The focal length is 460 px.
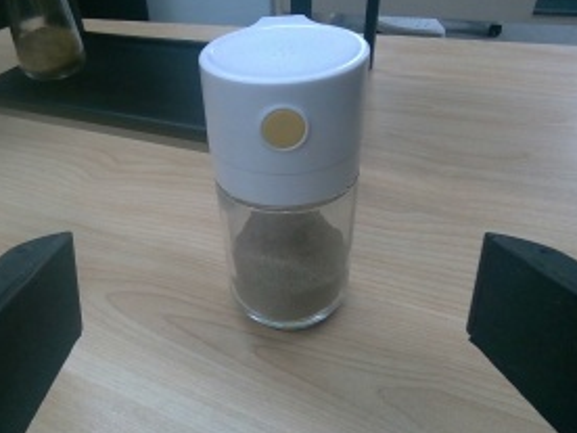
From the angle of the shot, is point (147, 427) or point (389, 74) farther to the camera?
point (389, 74)

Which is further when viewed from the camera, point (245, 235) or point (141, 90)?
point (141, 90)

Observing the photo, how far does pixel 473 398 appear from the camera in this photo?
0.20 m

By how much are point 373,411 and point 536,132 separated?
0.28 metres

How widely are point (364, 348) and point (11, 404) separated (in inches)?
6.80

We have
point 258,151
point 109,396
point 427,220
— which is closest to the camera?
point 258,151

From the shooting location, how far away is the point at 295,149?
5.98 inches

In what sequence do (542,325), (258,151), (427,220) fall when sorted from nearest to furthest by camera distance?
(542,325) < (258,151) < (427,220)

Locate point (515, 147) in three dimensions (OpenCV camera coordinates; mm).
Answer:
(164, -50, 355)

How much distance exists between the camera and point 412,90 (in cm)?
44.0

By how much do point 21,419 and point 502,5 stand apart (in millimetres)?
1655

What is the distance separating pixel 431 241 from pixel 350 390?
0.11 metres

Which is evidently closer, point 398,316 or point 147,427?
point 147,427

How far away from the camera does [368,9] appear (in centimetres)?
43.6

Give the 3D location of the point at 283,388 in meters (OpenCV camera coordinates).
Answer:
(-0.003, 0.075, 0.199)

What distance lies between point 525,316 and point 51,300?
0.09 m

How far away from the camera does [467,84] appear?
0.45 metres

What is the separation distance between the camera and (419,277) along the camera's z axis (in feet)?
0.83

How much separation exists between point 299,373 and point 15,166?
296 millimetres

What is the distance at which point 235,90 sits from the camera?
143 millimetres

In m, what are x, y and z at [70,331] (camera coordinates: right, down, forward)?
(-0.043, 0.023, 0.084)

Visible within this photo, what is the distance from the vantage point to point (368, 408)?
0.19m

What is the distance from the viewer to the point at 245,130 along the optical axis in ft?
0.49
